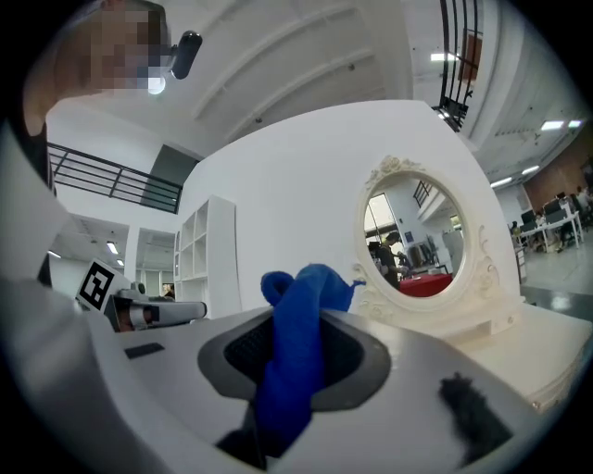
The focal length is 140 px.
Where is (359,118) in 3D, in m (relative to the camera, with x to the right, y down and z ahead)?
(0.399, -0.805, 0.717)

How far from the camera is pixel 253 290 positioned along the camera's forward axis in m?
0.95

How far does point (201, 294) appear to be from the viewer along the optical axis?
1267 millimetres

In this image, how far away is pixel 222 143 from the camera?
12.974 feet

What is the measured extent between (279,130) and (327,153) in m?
0.67

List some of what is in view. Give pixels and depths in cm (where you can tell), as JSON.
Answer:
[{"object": "cloth", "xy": [294, 319], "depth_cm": 7.7}, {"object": "table", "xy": [546, 338]}]

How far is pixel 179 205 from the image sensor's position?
2.55 metres

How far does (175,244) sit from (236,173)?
1.15m

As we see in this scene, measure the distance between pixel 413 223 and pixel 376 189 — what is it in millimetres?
242

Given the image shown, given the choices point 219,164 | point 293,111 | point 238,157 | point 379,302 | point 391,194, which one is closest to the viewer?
point 379,302

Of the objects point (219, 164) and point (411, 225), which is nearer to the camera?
point (411, 225)

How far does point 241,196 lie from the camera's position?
1198 mm

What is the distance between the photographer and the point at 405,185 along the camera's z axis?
57.0cm

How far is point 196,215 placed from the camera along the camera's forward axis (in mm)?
1115

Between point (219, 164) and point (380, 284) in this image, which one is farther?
point (219, 164)

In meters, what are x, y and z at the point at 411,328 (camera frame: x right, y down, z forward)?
(0.470, 0.376, 0.427)

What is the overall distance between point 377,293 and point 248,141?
1813 mm

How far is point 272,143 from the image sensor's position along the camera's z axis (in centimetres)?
110.5
